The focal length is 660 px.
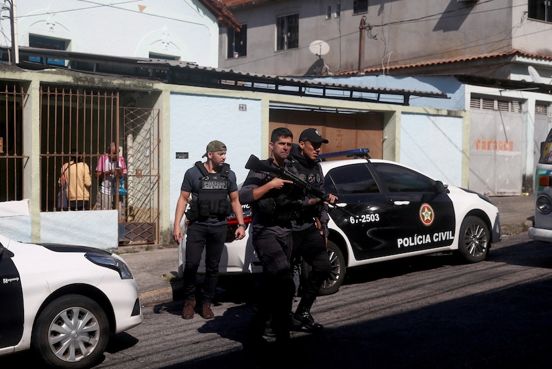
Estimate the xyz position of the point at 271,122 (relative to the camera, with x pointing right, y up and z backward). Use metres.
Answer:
(-0.09, 1.24, -13.05)

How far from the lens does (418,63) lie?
21.5m

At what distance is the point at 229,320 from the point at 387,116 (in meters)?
9.18

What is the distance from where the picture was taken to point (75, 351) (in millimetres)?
5155

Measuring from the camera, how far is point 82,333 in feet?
17.0

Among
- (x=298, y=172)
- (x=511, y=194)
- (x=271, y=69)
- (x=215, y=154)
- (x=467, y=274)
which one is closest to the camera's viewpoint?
(x=298, y=172)

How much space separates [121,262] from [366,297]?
9.89ft

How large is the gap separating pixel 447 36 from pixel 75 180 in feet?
48.0

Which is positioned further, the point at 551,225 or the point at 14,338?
the point at 551,225

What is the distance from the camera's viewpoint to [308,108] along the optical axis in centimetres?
1359

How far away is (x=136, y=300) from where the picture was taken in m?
5.63

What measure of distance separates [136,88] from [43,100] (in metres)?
1.61

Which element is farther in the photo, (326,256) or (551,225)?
(551,225)

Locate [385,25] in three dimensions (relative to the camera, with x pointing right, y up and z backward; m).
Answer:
(3.77, 5.45, -22.56)

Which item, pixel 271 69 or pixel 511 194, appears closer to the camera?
pixel 511 194

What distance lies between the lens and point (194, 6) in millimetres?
16414

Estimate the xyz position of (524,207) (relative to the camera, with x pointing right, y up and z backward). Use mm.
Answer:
(6025, -568, -15932)

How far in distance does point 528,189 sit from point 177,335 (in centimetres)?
1569

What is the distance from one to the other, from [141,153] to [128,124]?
55 centimetres

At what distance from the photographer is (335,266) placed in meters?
7.66

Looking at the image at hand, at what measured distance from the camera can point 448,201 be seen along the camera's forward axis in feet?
29.4

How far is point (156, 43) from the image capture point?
1567 centimetres

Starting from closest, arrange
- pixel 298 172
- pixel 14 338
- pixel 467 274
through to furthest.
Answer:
pixel 14 338 → pixel 298 172 → pixel 467 274
